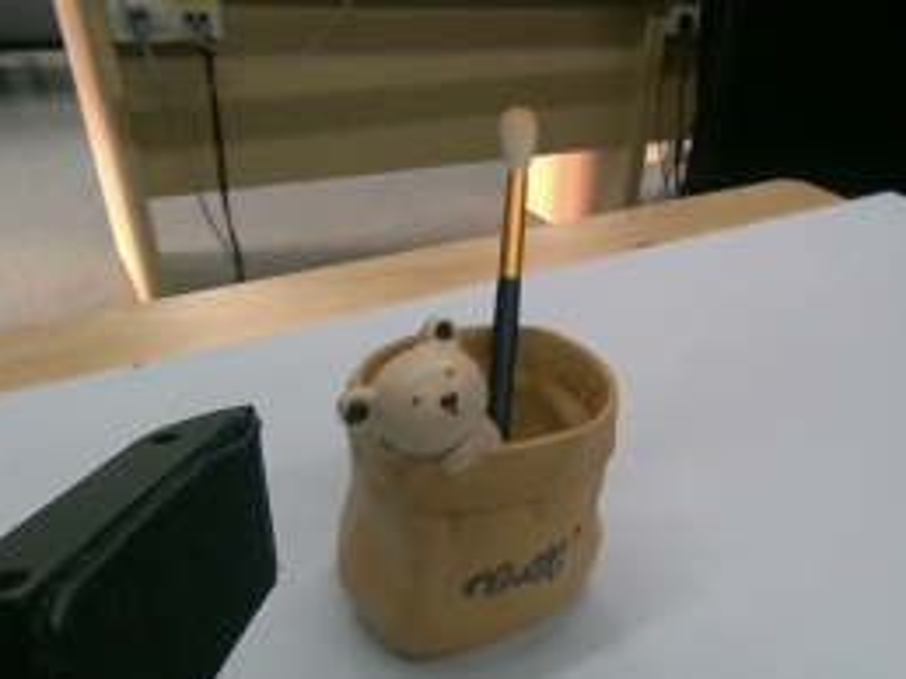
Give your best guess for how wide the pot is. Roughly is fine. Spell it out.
Seven centimetres.

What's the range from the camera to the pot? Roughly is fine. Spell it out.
Twenty centimetres.

